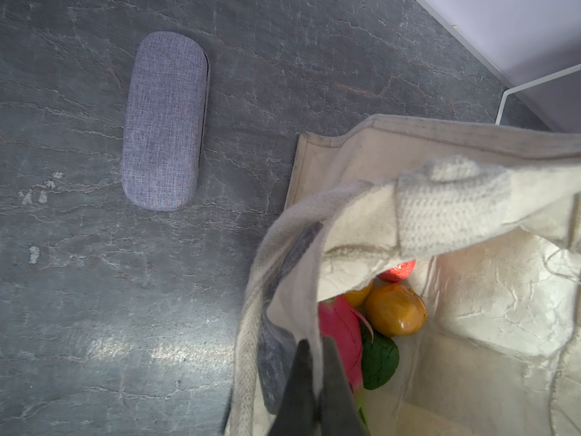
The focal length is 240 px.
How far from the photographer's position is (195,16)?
0.27 m

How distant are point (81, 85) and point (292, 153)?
0.21 m

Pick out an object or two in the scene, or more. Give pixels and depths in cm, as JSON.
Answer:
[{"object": "grey fabric case", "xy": [165, 121], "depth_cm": 23.7}, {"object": "magenta dragon fruit", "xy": [338, 328], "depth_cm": 22.4}, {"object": "brown fruit", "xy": [396, 309], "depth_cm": 25.2}]

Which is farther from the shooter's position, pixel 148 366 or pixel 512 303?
pixel 148 366

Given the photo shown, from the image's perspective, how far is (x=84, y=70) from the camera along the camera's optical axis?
244mm

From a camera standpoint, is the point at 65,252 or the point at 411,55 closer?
the point at 65,252

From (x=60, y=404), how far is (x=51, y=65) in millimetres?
289

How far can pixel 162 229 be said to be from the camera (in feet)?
0.88

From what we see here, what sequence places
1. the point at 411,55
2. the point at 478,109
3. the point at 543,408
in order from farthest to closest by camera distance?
the point at 478,109 → the point at 411,55 → the point at 543,408

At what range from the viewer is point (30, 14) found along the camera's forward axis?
23.2 centimetres

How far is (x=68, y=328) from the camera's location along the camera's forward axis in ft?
0.81

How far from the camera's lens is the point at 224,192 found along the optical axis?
289 mm

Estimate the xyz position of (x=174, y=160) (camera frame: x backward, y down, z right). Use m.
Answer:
(-0.237, -0.050, -0.106)

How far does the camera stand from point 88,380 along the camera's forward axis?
25.3 cm

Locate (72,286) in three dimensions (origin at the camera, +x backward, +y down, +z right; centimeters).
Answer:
(-24.7, 5.9, -20.2)

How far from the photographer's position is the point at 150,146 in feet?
0.77

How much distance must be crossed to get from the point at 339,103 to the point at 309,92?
46 millimetres

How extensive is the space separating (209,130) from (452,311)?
344mm
